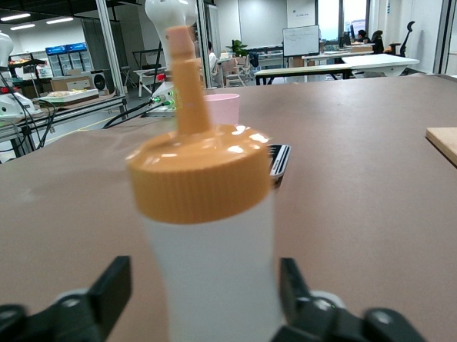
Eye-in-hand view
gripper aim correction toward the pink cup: right by 0.009 m / up by 0.107 m
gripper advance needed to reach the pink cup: 0.313 m
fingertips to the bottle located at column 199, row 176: 0.082 m
